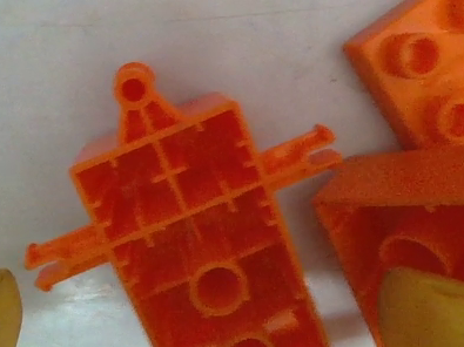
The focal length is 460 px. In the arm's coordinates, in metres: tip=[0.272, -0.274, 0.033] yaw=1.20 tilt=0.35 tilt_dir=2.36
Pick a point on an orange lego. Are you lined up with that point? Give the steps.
Orange lego: at (428, 201)
Spot straight below the gripper: (197, 292)
Offset right in the image ≈ 0.039 m
Offset up in the image ≈ 0.022 m
Image right, in the arm's axes = (cos(yaw), sin(yaw)) = (cos(1.20), sin(1.20)) = (0.362, 0.932)
Image up, in the arm's axes = (-sin(yaw), cos(yaw)) = (-0.932, 0.362)
Move = offset right × image right + offset up × image up = 0.039 × (0.362, 0.932) + 0.022 × (-0.932, 0.362) = (-0.006, 0.044) m
New position = tip + move = (0.272, -0.274) + (-0.006, 0.044) = (0.266, -0.230) m
Length of the move = √((-0.006)² + 0.044²) = 0.044 m
Lined up (within 0.02 m)? 0.044 ≥ 0.02, so no
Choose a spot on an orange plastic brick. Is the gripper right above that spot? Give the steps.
Orange plastic brick: at (177, 189)
Spot straight below the gripper: (197, 292)
Offset right in the image ≈ -0.005 m
Offset up in the image ≈ 0.023 m
Image right, in the arm's axes = (cos(yaw), sin(yaw)) = (cos(1.20), sin(1.20)) = (0.362, 0.932)
Image up, in the arm's axes = (-sin(yaw), cos(yaw)) = (-0.932, 0.362)
Move = offset right × image right + offset up × image up = -0.005 × (0.362, 0.932) + 0.023 × (-0.932, 0.362) = (-0.023, 0.004) m
New position = tip + move = (0.272, -0.274) + (-0.023, 0.004) = (0.249, -0.270) m
Length of the move = √((-0.023)² + 0.004²) = 0.023 m
Lined up (within 0.02 m)? 0.023 ≥ 0.02, so no
